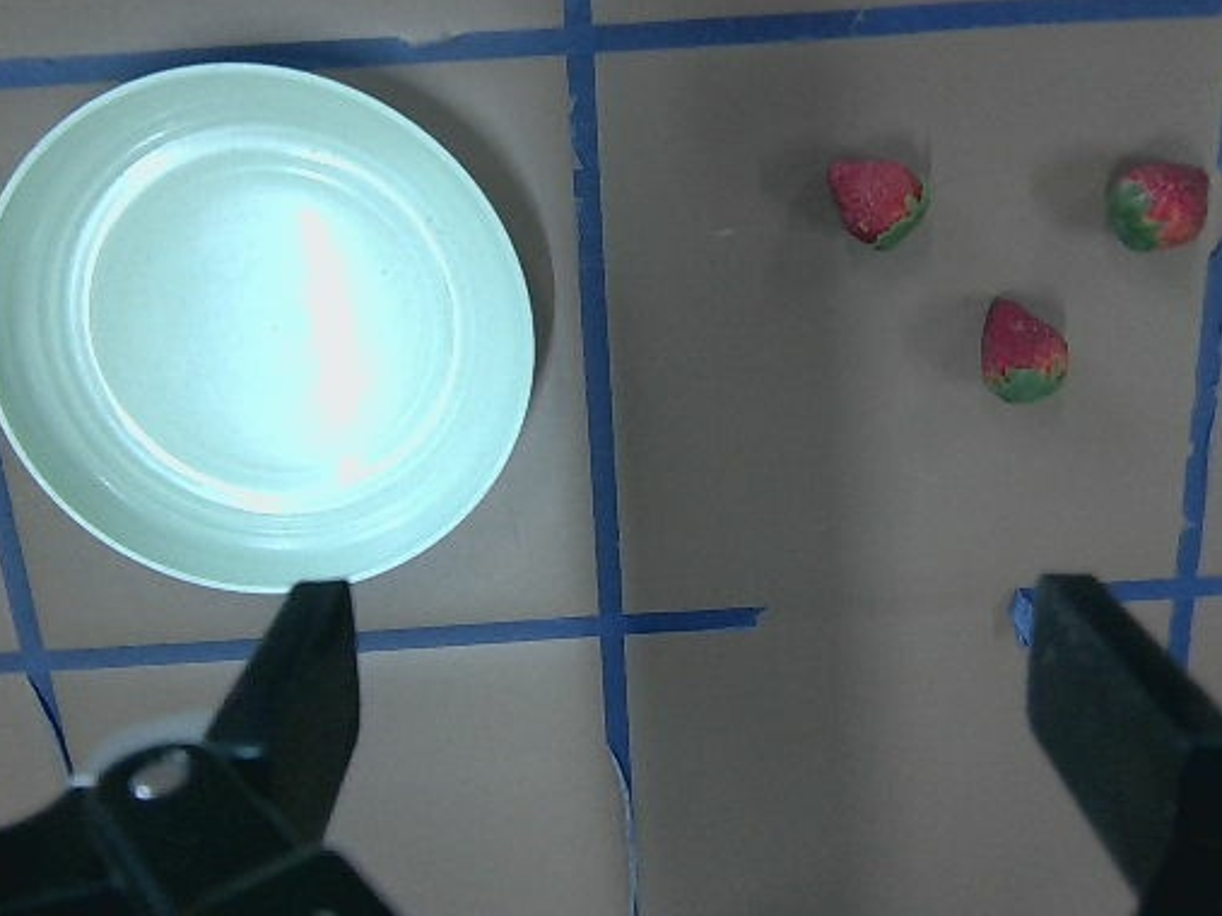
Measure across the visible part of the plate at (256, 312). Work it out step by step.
Physical size ~ 19.6 cm
Edge pixels: (253, 66), (253, 589)
Apparent size = 589 - 66 = 523 px
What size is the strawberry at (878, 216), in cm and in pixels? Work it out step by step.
Physical size ~ 3.1 cm
Edge pixels: (878, 160), (878, 249)
Apparent size = 249 - 160 = 89 px
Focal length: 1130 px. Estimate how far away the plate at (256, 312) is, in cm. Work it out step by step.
Depth = focal length * physical size / apparent size = 1130 * 19.6 / 523 = 42.3 cm
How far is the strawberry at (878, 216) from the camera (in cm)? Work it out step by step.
Depth = focal length * physical size / apparent size = 1130 * 3.1 / 89 = 39.4 cm
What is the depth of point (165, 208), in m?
0.41
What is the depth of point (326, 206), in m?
0.41
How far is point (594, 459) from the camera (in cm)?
44.4
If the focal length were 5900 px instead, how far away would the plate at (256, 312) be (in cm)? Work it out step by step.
Depth = focal length * physical size / apparent size = 5900 * 19.6 / 523 = 221.1 cm
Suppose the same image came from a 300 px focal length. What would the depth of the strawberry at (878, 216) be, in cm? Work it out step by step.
Depth = focal length * physical size / apparent size = 300 * 3.1 / 89 = 10.4 cm
